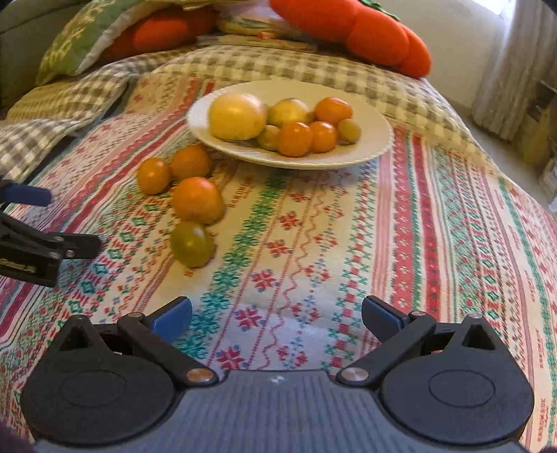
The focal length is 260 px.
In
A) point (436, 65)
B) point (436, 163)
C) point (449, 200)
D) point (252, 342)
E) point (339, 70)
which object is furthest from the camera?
point (436, 65)

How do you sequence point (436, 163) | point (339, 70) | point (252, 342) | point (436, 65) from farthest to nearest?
1. point (436, 65)
2. point (339, 70)
3. point (436, 163)
4. point (252, 342)

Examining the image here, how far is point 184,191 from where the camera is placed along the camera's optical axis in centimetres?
18.3

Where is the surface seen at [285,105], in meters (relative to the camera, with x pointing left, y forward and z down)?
(-0.007, 0.254, -0.126)

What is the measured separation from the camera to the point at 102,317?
0.463 ft

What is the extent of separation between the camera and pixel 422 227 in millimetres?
222

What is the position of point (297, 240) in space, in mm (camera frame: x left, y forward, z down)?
(-14, 196, 10)

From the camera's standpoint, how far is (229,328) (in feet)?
0.482

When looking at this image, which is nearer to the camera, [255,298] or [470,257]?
[255,298]

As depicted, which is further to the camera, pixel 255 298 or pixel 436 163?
pixel 436 163

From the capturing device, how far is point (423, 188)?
26.2 centimetres

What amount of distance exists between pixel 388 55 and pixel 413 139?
18.9cm

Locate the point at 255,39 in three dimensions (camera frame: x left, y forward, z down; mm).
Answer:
(48, 453, -399)

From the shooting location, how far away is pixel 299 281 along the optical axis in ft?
0.567

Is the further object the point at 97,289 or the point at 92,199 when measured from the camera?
the point at 92,199

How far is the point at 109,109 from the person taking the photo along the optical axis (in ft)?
1.106

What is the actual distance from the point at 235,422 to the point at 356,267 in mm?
157

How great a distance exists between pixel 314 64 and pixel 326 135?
0.661 ft

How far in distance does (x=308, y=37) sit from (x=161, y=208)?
509 mm

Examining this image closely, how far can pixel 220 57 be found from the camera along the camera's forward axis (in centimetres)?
35.1

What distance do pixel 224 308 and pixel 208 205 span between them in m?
0.074

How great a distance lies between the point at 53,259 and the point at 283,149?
20.6 cm

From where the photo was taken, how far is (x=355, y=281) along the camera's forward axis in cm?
17.6
